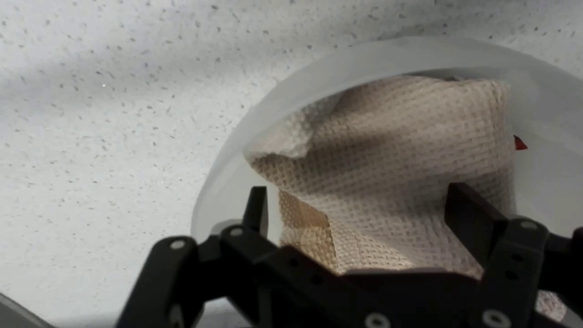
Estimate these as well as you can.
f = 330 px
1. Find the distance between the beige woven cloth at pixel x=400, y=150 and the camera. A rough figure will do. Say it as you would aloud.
Sixteen centimetres
